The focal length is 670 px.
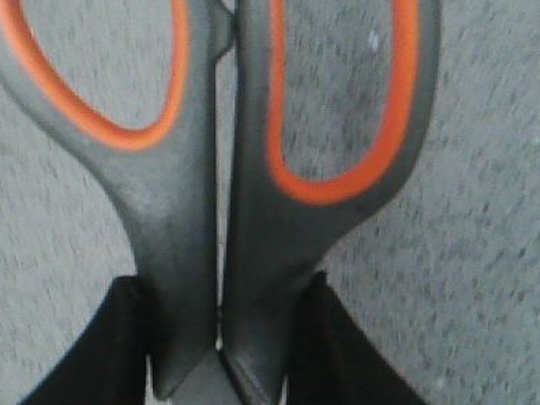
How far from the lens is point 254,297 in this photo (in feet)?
0.369

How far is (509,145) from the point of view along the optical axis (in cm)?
28.6

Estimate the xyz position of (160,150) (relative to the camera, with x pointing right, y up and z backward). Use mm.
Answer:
(-18, 8, -106)

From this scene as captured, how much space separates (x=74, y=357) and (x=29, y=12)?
32.6 centimetres

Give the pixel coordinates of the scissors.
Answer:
[224,183]

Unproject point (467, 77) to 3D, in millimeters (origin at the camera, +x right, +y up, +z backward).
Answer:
(84, 54, -291)

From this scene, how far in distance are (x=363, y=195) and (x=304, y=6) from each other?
22.3cm

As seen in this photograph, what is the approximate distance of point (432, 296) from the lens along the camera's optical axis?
29.7cm

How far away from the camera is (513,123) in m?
0.286

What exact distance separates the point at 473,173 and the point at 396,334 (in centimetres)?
7.7

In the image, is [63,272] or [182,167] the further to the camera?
[63,272]

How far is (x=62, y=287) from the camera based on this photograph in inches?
14.18

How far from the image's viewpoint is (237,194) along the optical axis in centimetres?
11.0

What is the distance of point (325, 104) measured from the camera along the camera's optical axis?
0.311 m

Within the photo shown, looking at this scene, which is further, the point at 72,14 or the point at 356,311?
the point at 72,14

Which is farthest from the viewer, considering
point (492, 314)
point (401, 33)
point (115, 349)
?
point (492, 314)

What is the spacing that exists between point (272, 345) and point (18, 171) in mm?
293

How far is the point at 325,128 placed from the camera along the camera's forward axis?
312mm
